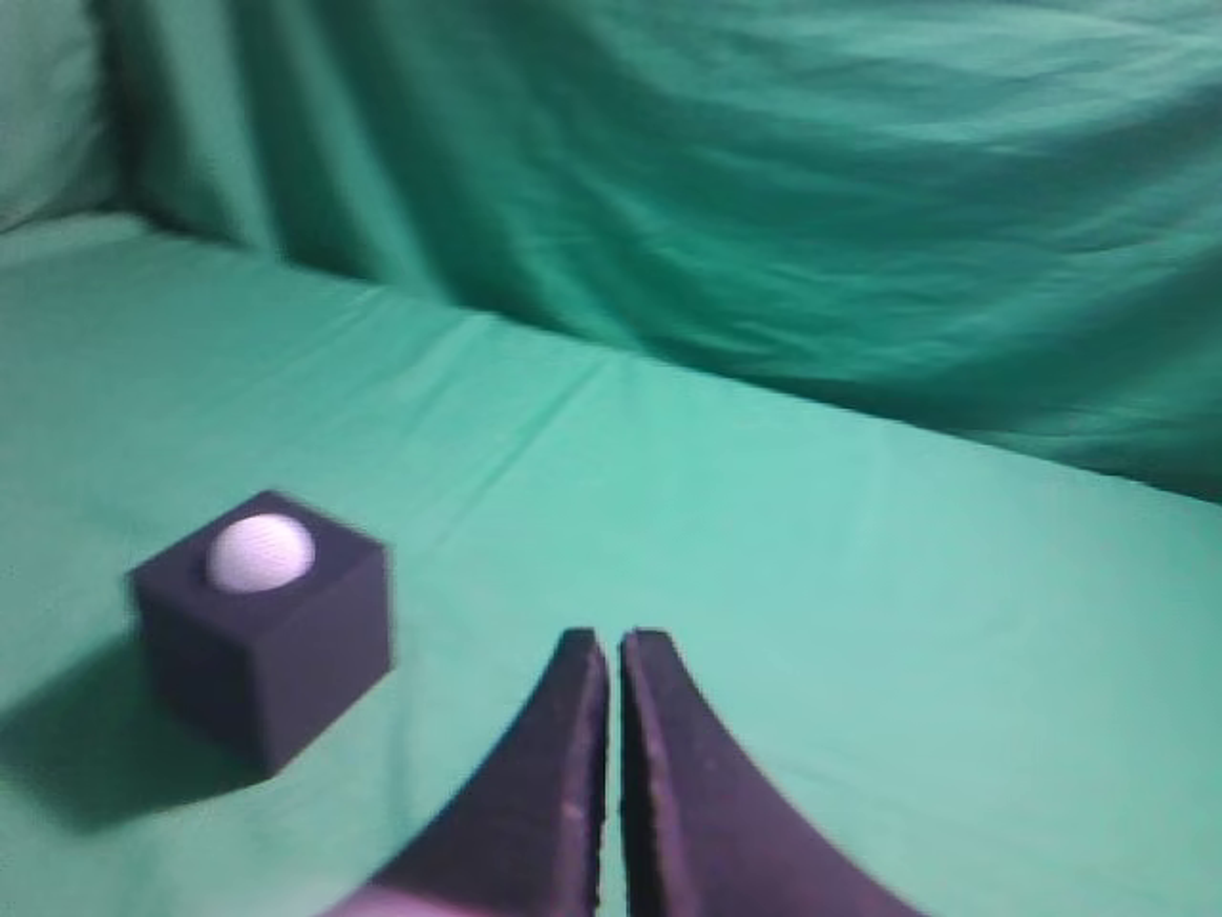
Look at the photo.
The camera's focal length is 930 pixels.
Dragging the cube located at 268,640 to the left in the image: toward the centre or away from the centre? away from the centre
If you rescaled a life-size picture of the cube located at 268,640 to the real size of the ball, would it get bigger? no
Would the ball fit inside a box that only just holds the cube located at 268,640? yes
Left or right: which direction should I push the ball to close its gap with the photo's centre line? right
